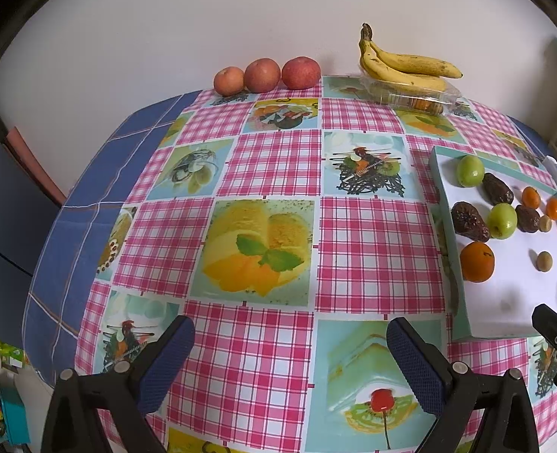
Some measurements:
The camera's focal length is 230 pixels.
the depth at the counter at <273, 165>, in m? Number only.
0.287
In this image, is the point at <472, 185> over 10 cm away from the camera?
Yes
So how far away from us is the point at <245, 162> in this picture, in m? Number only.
0.299
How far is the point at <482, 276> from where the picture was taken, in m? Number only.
0.145
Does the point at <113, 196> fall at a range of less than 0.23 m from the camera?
No
